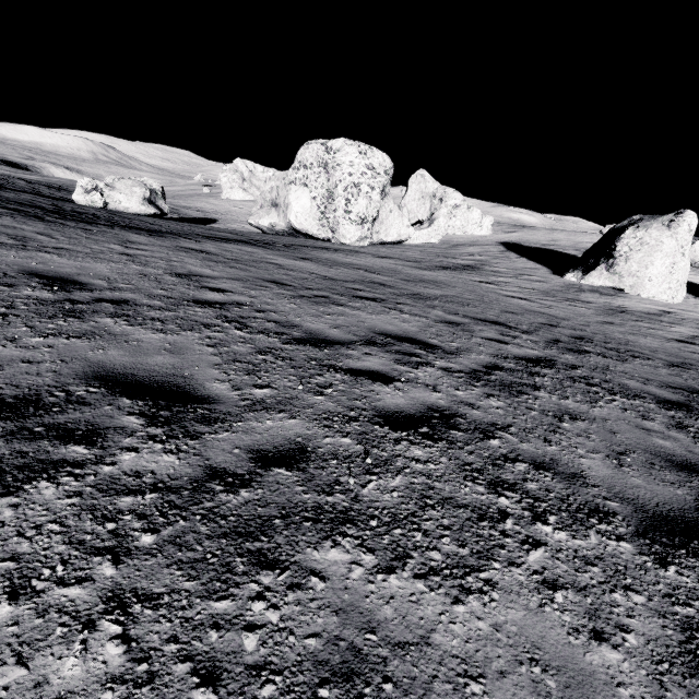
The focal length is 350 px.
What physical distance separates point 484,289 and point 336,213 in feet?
49.1

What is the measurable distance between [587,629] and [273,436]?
2209 mm

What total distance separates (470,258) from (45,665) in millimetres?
28591

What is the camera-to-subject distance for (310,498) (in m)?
2.25

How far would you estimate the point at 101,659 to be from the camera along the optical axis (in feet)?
4.31

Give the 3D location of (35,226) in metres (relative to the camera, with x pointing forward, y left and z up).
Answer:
(9.61, 8.63, 3.38)

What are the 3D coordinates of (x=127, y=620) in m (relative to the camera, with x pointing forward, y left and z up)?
(1.44, 0.92, -1.12)

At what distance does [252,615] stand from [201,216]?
171ft

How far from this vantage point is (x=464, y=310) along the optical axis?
992 cm

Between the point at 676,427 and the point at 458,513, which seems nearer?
the point at 458,513

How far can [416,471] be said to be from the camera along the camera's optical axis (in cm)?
273

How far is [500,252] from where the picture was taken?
3034 cm

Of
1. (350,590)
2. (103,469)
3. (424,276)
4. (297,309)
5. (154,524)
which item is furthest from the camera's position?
(424,276)

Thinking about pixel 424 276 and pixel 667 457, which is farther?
pixel 424 276

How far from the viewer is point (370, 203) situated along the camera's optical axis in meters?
26.0

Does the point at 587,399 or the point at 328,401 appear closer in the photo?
the point at 328,401

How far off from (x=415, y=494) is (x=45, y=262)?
24.7ft

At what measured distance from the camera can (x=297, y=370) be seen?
4.06m

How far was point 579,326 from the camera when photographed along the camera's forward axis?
36.5 ft

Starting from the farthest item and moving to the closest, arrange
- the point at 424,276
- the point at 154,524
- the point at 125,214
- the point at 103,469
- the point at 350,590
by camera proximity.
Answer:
the point at 125,214
the point at 424,276
the point at 103,469
the point at 154,524
the point at 350,590

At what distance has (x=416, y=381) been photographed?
4.45 metres

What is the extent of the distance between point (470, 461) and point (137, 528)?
245cm

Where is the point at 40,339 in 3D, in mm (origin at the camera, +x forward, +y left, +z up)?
(3590, 3169, 107)
